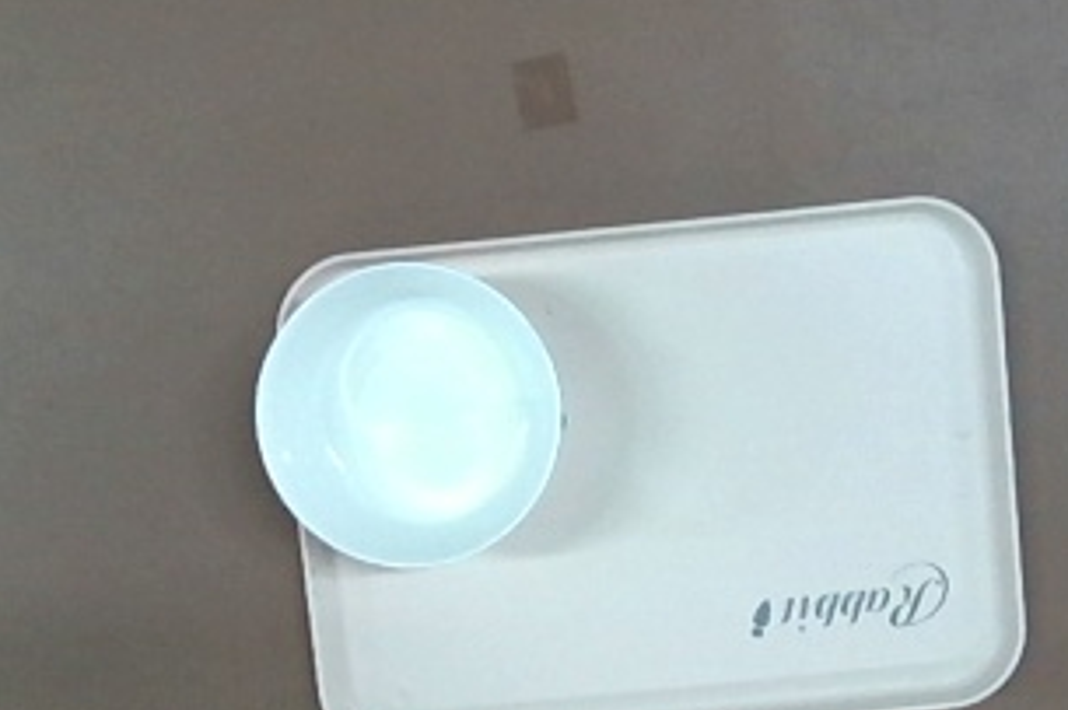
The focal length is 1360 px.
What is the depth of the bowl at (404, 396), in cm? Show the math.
True size ≈ 12.1 cm
Edges: (257, 414), (562, 414)
Size in the image = 562 − 257 = 305 px
Depth = focal length × true size ÷ size in the image = 1360 × 12.1 ÷ 305 = 54.0 cm
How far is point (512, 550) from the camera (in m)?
0.59
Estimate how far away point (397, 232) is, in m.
0.58
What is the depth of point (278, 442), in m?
0.54
